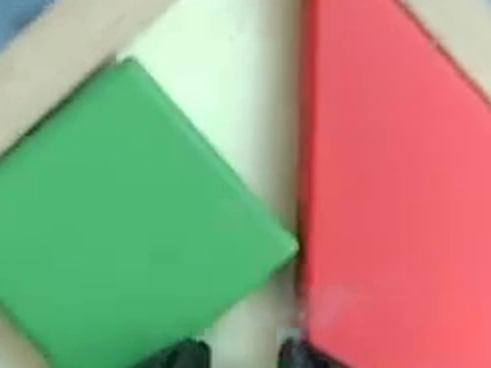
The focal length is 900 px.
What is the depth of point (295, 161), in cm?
13.0
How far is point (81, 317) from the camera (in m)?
0.12
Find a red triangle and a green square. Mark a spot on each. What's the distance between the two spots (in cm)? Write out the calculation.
Red triangle: at (465, 223), depth: about 12.8 cm
Green square: at (115, 223), depth: about 11.9 cm
Difference in the image plane: about 4.8 cm
Depth difference = 12.8 - 11.9 = 0.9 cm
Total distance = sqrt(difference in the image plane^2 + depth difference^2) = sqrt(4.8^2 + 0.9^2) = 4.9 cm
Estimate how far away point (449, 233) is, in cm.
12.7
